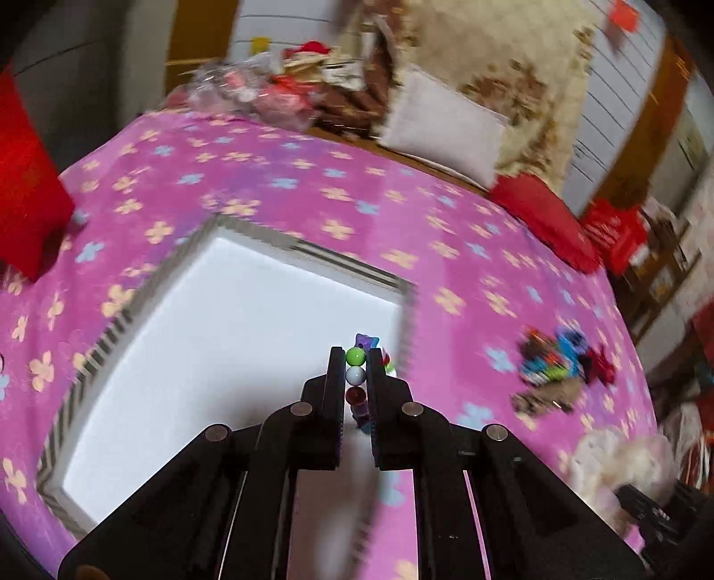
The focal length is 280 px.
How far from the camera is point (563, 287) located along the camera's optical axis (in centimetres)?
47.5

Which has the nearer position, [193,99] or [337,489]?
[337,489]

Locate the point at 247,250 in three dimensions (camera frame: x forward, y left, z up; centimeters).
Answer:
(28.3, 11.5, 4.5)

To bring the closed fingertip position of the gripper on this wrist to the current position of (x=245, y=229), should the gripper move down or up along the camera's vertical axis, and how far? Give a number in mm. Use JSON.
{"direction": "up", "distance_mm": 101}

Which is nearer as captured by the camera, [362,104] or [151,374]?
[151,374]

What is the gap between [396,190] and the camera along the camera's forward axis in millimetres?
487

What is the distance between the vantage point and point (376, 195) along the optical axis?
45.2 cm

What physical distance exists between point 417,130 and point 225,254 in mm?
730

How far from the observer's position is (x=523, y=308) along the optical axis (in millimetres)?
368

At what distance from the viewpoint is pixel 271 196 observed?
0.368 m

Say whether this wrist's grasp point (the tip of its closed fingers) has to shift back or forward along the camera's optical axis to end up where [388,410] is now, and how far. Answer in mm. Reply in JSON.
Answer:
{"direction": "back", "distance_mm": 48}

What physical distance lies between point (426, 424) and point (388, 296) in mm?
219

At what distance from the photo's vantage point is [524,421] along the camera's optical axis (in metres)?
0.239

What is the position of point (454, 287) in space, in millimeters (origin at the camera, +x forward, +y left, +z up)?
(349, -135, 6)

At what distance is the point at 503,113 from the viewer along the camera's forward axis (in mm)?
765

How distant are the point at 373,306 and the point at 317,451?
22.0 cm

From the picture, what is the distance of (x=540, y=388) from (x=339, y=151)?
1.876 feet

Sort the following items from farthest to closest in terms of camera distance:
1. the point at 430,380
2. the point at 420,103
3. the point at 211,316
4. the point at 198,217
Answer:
the point at 420,103 > the point at 198,217 > the point at 430,380 > the point at 211,316

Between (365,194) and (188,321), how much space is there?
344mm

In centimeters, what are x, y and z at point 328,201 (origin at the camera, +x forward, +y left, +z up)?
(39.7, 3.6, 13.6)

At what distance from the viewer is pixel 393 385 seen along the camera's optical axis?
95mm

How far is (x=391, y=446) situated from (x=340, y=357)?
0.048m

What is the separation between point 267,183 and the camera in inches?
15.31

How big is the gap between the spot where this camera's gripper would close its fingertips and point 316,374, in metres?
0.099

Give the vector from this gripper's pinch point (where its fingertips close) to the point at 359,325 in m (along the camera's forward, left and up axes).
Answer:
(0.131, -0.006, 0.002)

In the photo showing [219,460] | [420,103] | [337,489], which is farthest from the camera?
[420,103]
